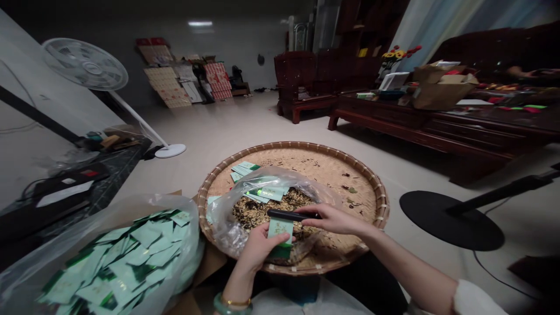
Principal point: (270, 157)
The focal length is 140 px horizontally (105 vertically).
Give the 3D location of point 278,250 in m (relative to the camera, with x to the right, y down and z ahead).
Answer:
(0.018, 0.274, 0.301)

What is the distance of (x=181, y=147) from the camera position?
1.781m

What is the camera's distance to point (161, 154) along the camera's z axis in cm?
170.4

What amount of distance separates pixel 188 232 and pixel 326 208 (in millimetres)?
334

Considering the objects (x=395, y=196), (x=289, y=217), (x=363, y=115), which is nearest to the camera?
(x=289, y=217)

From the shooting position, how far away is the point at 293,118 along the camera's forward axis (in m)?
2.042

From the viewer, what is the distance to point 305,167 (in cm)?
65.6

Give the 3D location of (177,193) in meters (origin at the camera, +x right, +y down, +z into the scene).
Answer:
(-0.483, 0.250, 0.709)

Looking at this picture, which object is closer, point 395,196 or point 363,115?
point 395,196

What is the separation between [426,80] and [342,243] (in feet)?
4.481

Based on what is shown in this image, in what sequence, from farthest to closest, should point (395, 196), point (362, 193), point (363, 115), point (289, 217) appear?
point (363, 115)
point (395, 196)
point (362, 193)
point (289, 217)

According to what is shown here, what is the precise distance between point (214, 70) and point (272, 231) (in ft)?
17.805

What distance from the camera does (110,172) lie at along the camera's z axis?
1.348 metres

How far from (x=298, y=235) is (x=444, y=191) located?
4.421ft

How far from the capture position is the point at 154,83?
3459mm

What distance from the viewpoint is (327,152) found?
68.9 cm

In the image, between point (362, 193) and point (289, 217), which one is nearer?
point (289, 217)

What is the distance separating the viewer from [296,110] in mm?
1918

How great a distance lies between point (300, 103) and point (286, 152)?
4.765 ft

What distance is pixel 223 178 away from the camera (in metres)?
0.681

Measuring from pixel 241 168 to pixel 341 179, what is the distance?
0.469 meters

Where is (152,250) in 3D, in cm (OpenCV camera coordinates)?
(-33.6, 35.4, 38.8)
